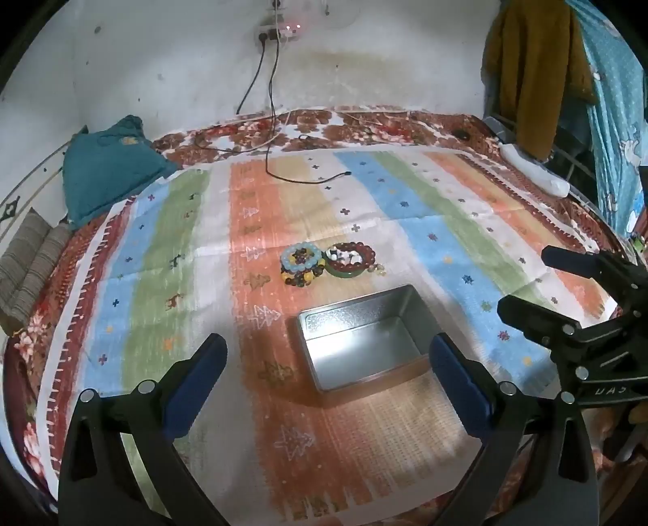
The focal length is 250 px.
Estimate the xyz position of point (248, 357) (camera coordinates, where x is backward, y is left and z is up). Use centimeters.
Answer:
(-26.7, 9.3, -10.5)

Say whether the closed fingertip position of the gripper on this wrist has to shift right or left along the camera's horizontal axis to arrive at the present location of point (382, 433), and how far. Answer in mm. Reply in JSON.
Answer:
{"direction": "right", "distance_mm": 56}

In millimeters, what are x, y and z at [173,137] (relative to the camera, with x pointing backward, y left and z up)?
(-760, 622, 521)

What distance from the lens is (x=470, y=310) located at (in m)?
0.326

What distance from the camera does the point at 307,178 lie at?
0.590 metres

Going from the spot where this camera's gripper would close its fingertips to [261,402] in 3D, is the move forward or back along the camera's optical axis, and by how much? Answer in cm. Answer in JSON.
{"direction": "forward", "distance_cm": 9.8}

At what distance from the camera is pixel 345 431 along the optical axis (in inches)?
8.46

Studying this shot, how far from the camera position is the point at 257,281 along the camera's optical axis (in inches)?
13.95

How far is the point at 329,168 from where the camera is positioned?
24.73 inches

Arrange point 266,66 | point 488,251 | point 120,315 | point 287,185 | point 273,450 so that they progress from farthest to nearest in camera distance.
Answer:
point 266,66, point 287,185, point 488,251, point 120,315, point 273,450

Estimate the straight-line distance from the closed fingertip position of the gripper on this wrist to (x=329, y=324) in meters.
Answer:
0.153

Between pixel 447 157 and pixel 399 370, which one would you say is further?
pixel 447 157

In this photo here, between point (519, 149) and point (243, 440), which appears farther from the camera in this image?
point (519, 149)

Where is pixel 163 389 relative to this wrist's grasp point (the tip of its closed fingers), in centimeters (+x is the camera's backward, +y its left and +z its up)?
(7.0, 5.3, -0.5)

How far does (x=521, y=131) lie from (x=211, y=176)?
126.0 centimetres

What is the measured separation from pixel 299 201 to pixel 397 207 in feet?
0.689

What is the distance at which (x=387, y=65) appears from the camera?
2.681 ft

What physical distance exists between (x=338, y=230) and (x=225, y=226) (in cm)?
21.6

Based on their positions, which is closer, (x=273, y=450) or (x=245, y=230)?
(x=273, y=450)

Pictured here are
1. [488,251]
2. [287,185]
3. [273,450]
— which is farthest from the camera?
[287,185]

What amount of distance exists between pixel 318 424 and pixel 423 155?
0.854 meters

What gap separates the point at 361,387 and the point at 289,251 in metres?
0.253

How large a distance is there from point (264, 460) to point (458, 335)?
28.0cm

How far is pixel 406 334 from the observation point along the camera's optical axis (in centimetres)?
29.7

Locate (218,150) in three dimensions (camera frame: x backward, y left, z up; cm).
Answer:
(-72.1, 37.2, 39.6)

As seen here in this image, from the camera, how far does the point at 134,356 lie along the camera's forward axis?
248mm

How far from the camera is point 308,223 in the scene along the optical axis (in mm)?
460
